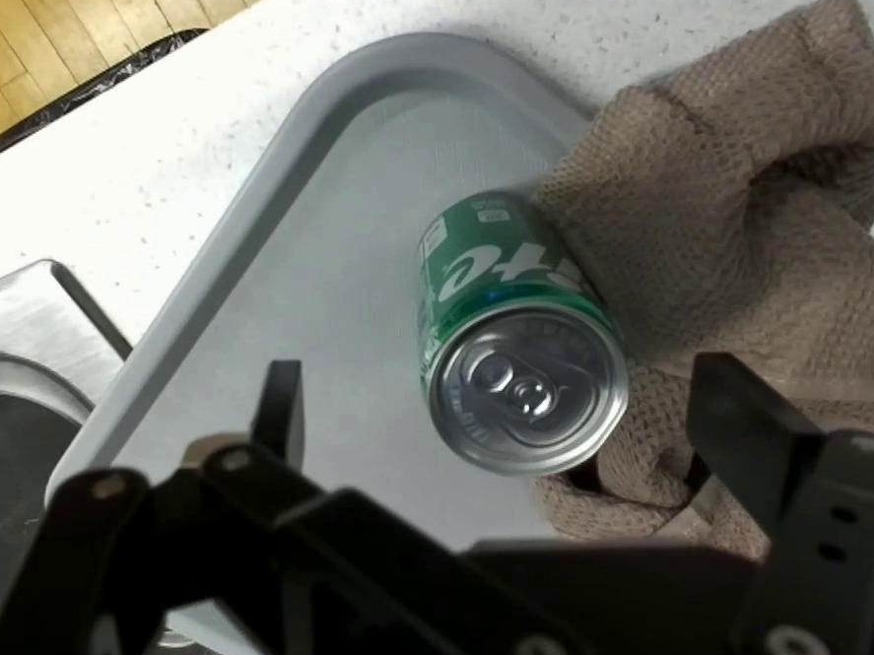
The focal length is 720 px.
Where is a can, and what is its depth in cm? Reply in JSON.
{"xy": [523, 360], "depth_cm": 19.0}
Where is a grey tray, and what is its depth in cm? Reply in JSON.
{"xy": [427, 123], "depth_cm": 26.7}
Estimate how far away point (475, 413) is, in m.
0.196
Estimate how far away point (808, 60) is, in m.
0.224
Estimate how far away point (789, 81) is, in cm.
21.4
